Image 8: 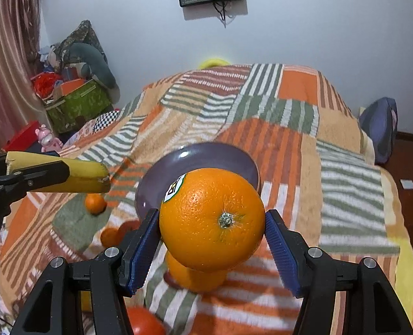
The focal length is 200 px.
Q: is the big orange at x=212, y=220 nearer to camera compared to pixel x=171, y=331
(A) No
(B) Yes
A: (B)
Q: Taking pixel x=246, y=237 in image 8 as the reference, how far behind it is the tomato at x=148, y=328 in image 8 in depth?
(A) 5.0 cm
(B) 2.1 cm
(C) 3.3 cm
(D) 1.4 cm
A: (C)
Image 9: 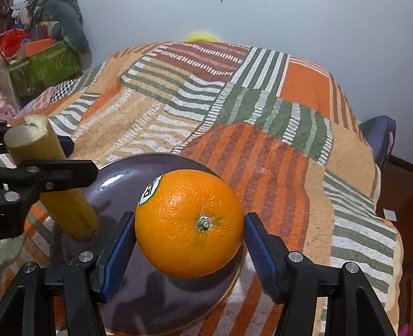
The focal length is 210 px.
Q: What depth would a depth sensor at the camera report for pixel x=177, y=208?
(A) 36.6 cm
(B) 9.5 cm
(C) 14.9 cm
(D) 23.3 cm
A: (B)
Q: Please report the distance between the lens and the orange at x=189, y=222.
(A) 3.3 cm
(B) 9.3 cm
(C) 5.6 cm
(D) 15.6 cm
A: (B)
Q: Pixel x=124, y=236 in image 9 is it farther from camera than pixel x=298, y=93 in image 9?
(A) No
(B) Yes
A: (A)
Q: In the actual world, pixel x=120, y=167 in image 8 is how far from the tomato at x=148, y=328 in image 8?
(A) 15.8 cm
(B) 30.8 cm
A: (B)
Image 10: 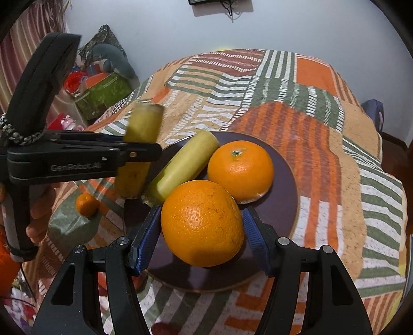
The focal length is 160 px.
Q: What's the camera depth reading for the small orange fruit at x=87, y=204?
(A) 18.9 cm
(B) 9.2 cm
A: (A)
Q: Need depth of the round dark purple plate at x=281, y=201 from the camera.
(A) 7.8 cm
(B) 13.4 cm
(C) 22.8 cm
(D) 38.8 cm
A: (B)
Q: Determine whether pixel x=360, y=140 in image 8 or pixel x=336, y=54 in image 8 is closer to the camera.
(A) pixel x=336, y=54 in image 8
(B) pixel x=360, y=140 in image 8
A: (B)
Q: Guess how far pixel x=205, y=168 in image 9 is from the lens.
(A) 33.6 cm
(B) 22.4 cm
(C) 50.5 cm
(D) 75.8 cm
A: (B)
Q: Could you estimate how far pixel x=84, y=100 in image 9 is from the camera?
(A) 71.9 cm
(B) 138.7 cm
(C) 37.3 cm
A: (C)
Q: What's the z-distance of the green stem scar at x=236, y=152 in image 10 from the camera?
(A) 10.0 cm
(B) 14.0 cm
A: (B)
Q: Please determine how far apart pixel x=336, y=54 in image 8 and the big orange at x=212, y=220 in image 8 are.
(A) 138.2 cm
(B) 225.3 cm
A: (A)
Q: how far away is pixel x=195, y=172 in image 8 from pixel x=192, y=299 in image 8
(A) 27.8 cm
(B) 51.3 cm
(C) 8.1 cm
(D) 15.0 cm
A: (D)
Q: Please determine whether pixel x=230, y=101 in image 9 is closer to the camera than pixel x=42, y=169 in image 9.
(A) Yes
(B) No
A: (B)
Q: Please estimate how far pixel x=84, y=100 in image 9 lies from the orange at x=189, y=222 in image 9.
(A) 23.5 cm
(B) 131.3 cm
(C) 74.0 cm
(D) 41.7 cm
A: (D)
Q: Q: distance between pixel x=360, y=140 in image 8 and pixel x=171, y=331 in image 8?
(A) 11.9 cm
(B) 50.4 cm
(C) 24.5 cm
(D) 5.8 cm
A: (B)
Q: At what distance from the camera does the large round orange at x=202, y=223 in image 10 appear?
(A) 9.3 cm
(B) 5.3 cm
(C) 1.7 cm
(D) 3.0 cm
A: (A)
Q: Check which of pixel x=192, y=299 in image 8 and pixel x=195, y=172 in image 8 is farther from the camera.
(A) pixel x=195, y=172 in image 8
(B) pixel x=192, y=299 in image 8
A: (B)
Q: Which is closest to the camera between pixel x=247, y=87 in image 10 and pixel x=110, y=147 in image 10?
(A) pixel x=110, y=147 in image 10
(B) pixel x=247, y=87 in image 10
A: (A)
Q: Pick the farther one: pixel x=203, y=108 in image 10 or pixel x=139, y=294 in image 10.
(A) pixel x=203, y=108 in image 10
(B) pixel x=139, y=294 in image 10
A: (A)
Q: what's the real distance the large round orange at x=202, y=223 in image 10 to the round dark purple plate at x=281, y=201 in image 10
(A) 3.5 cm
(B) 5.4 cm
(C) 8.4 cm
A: (C)
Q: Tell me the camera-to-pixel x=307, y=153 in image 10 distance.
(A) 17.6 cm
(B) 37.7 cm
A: (A)
